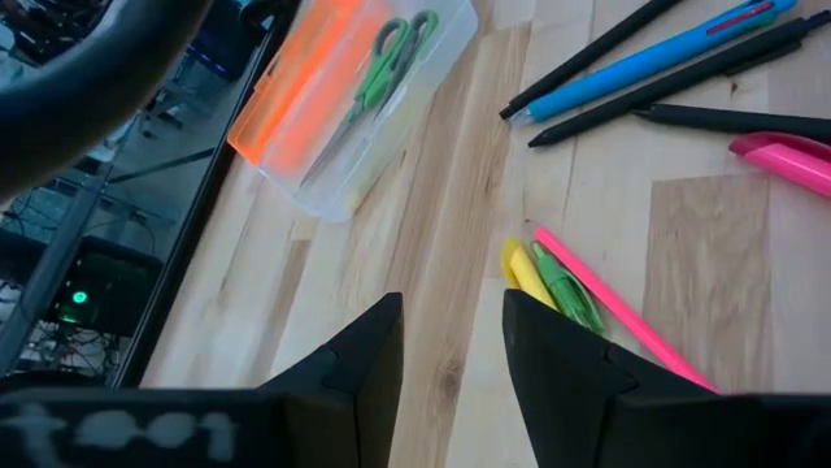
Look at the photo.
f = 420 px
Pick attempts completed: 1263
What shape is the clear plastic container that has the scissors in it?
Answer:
Rectangular with rounded corners
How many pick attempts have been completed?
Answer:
1263 pick attempts
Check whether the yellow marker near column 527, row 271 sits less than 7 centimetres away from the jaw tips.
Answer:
no
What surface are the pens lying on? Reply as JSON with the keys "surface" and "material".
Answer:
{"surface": "tabletop", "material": "light wood"}
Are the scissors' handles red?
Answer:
No, the scissors' handles are green.
